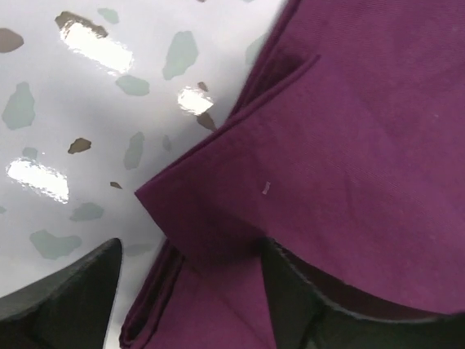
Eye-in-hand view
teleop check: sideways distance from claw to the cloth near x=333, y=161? Close to 6.7 cm right.
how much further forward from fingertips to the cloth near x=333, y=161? Something like 2.9 cm.
